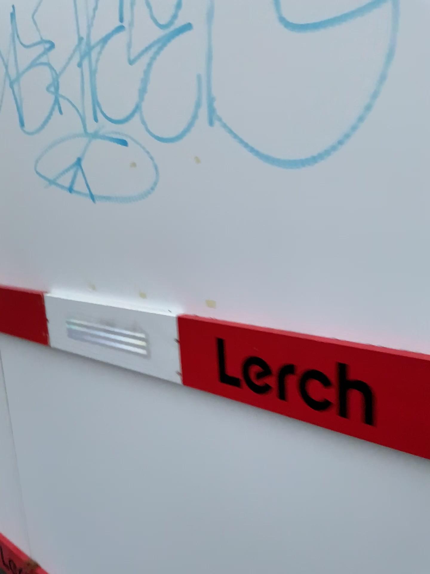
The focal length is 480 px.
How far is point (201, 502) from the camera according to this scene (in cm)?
103

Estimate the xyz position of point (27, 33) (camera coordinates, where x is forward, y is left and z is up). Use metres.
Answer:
(1.13, 0.44, 0.58)

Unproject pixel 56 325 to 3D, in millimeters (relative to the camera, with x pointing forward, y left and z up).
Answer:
(1245, 411, -115)

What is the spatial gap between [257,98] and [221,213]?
0.20 m

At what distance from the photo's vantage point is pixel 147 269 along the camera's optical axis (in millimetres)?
998

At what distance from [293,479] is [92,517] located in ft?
2.49

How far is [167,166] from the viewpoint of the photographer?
90 centimetres

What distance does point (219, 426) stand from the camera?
37.2 inches

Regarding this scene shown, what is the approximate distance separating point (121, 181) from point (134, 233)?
4.4 inches

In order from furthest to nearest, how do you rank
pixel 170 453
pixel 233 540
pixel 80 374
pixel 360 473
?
pixel 80 374, pixel 170 453, pixel 233 540, pixel 360 473

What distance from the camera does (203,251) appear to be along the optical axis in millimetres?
885

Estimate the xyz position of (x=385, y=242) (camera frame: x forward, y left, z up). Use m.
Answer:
(0.66, -0.23, 0.05)

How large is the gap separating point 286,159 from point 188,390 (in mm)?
502

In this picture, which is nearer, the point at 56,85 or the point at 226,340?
the point at 226,340

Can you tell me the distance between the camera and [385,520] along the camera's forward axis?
743 mm

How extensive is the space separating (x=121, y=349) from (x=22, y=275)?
0.47 metres

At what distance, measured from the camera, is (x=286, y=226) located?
0.76 metres

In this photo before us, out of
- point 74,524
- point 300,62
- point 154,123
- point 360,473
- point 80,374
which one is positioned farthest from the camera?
point 74,524

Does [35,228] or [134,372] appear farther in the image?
[35,228]

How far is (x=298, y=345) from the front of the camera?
762mm

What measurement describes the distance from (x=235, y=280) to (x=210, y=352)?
15 cm

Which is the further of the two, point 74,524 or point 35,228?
point 74,524

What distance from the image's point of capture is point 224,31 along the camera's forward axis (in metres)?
0.77
